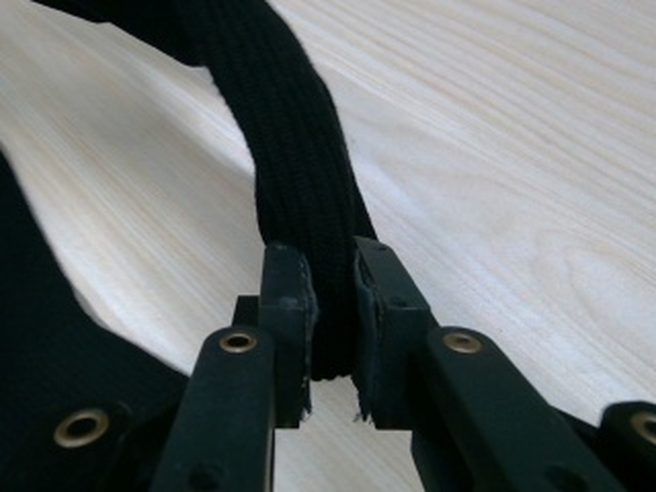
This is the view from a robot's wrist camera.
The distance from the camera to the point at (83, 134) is 0.225 m.
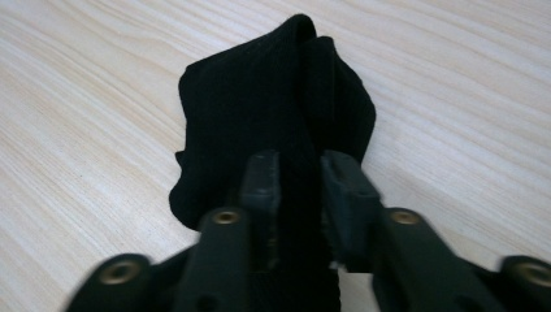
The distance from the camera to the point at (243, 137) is 0.126 m.
